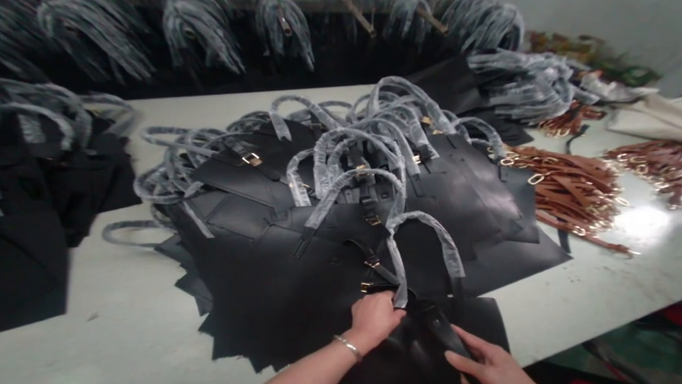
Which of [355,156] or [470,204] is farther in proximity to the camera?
[355,156]

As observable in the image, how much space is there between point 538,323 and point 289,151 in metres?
0.735

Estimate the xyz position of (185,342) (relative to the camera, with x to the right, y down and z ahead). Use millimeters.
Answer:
(-269, 348, 403)

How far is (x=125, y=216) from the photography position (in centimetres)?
58.6

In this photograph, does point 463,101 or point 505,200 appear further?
point 463,101

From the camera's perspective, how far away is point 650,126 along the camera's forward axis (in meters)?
0.814

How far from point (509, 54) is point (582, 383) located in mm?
1435

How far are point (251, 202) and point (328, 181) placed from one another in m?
0.173

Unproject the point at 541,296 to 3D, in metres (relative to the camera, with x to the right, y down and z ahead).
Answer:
(0.430, 0.293, 0.421)

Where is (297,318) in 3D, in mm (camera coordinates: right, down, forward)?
(-82, 315, 419)

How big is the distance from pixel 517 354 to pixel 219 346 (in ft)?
1.770

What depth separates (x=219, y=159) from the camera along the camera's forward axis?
57.6cm

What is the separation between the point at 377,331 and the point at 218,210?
0.428 meters

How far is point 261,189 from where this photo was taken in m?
0.552

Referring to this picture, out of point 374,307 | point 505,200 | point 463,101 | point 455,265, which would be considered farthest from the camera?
point 463,101

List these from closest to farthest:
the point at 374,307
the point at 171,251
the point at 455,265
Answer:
1. the point at 374,307
2. the point at 455,265
3. the point at 171,251

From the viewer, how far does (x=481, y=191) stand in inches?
22.35

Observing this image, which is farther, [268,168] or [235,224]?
[268,168]

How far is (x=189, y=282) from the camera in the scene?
0.487 metres

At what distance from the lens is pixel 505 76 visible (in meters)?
0.755

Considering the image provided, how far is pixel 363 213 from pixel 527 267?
41.2 cm

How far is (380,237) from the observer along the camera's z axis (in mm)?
514

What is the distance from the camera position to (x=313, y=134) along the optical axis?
2.282 ft
